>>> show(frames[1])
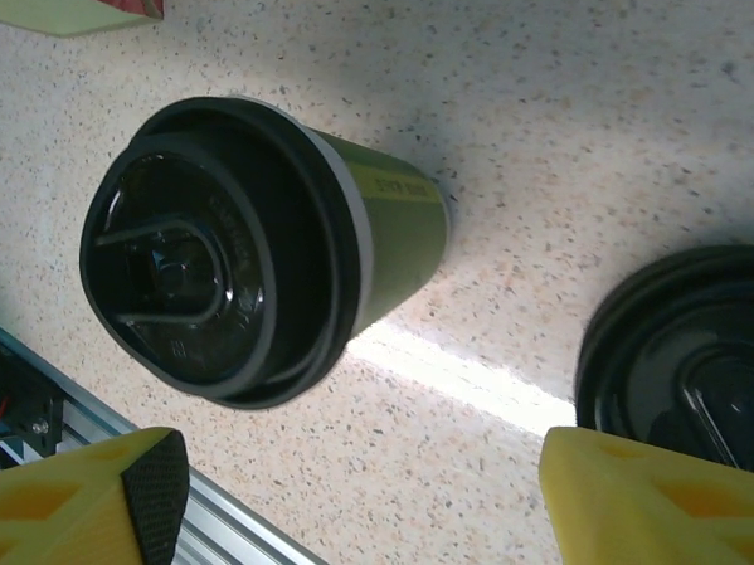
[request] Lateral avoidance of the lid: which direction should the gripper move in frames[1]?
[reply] right
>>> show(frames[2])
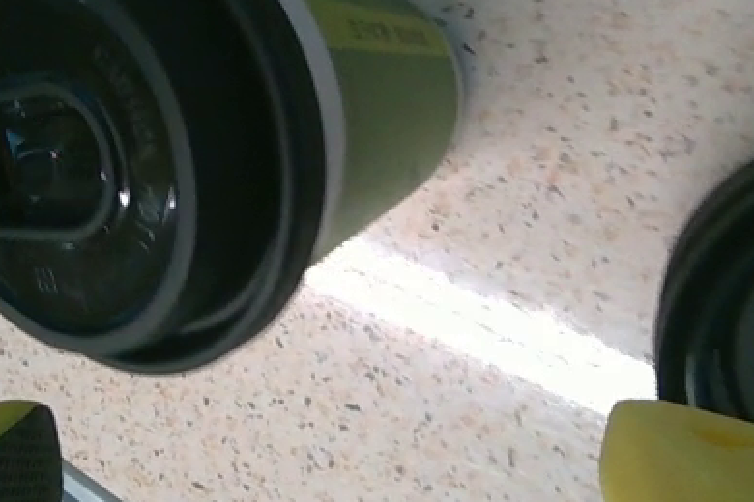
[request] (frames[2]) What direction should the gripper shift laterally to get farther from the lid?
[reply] right
